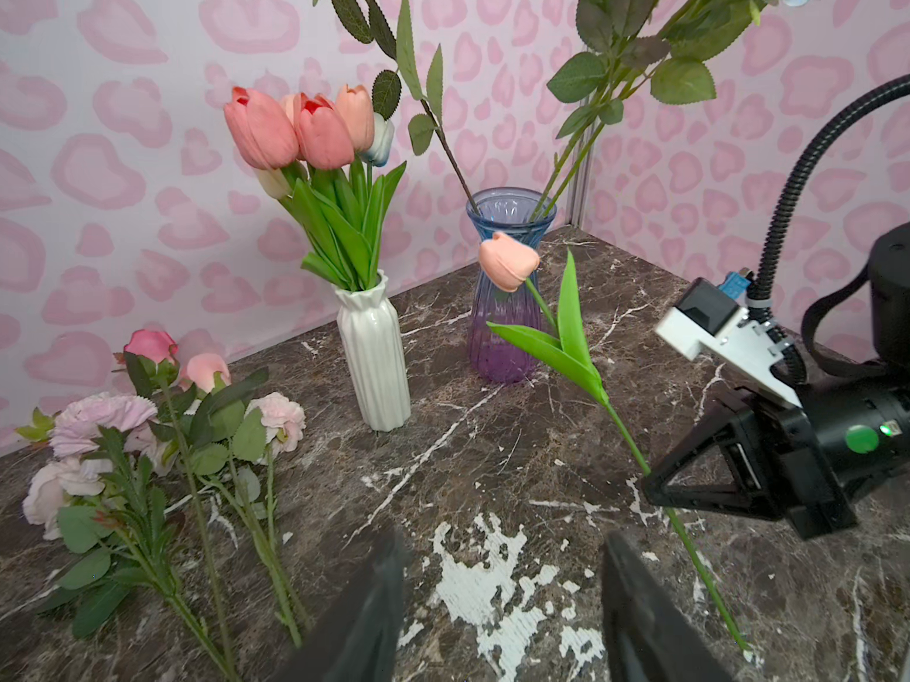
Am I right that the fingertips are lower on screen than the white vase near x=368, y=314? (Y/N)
Y
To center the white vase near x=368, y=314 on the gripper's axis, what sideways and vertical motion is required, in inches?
Left by 5.1 inches, down by 2.8 inches
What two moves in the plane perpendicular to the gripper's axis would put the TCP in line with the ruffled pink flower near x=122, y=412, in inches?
Left by 13.8 inches, down by 5.5 inches
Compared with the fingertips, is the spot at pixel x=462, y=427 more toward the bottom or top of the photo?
Top
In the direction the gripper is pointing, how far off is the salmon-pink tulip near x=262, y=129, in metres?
0.209 metres
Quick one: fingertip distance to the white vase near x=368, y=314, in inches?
12.6 inches
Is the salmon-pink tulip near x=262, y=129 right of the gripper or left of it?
Left
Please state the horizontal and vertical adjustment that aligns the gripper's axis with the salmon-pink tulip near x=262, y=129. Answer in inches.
Left by 5.8 inches, up by 3.2 inches
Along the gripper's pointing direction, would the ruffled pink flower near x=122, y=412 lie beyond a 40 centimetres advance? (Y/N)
N
